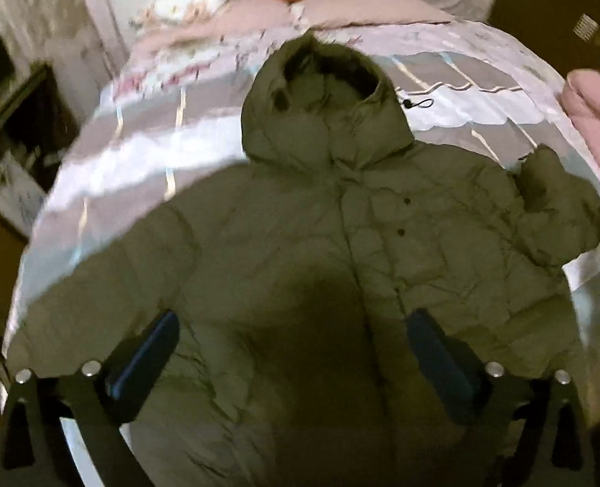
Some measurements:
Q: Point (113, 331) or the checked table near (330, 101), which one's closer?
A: not in the image
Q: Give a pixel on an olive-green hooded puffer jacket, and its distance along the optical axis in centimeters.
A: (301, 251), 34.1cm
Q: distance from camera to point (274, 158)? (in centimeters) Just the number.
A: 39.3
